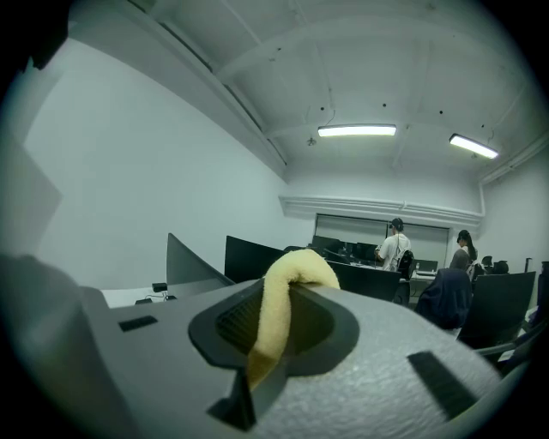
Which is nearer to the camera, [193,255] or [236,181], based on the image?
[193,255]

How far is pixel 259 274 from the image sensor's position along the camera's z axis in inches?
17.31

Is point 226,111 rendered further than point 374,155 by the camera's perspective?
No

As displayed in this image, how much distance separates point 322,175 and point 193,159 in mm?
2950

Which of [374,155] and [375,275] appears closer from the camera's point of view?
[375,275]

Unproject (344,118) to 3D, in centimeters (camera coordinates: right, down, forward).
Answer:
(131.5, -184.4, 193.0)

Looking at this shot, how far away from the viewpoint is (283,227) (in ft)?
11.820

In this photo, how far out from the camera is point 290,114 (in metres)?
2.203

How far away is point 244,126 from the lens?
226.5 cm

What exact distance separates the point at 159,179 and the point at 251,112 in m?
2.203

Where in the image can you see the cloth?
(279, 308)

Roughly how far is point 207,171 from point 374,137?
3.136m

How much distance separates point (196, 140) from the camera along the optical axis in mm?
1314

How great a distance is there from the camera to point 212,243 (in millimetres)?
1678

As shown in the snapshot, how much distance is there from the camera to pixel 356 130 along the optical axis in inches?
60.90

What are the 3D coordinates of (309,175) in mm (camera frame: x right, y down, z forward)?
(942, -1118, 3392)

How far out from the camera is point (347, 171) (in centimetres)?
288.5

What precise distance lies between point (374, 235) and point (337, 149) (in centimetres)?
227.2
